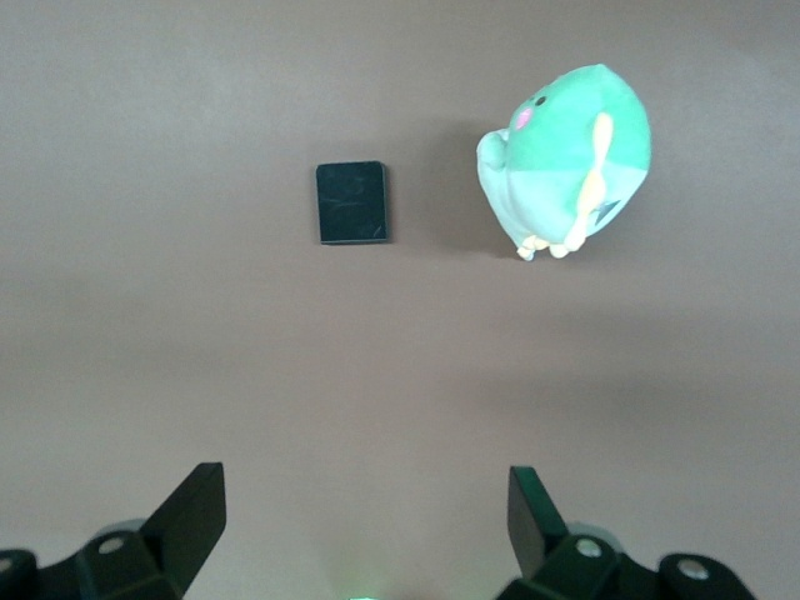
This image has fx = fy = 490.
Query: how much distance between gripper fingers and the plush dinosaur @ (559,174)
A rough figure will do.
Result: About 26 cm from the plush dinosaur @ (559,174).
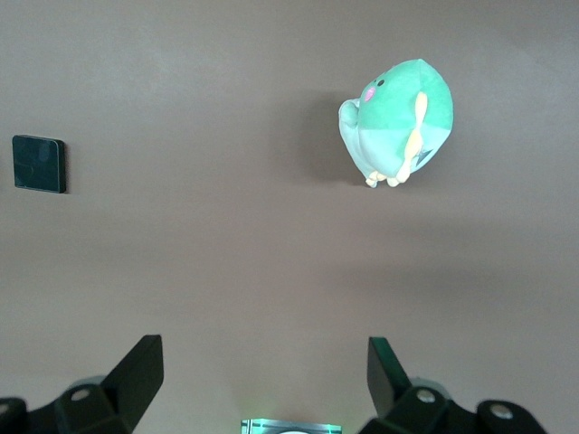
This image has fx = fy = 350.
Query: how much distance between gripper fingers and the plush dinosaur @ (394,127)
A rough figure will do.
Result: About 28 cm from the plush dinosaur @ (394,127).
